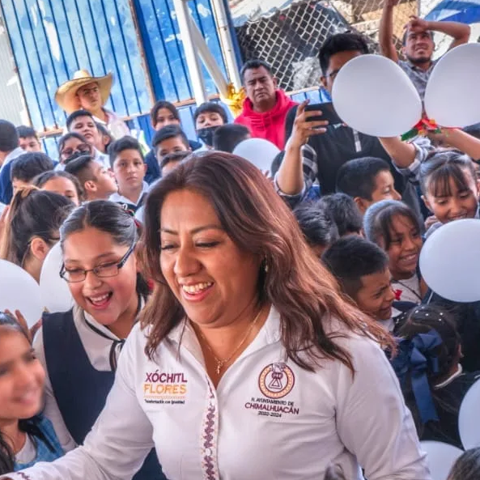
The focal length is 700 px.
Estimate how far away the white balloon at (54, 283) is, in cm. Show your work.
Opposite edges: (52, 247), (65, 310)
True span ≈ 21.7 cm
Span in the image = √((65 - 52)² + (310 - 247)²) = 64 px
Depth = focal length · true span / span in the image = 700 · 21.7 / 64 = 237.3 cm
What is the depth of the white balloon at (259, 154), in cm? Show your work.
Opposite edges: (236, 145), (271, 168)
True span ≈ 21.1 cm
Span in the image = √((271 - 236)² + (168 - 145)²) = 42 px
Depth = focal length · true span / span in the image = 700 · 21.1 / 42 = 351.7 cm
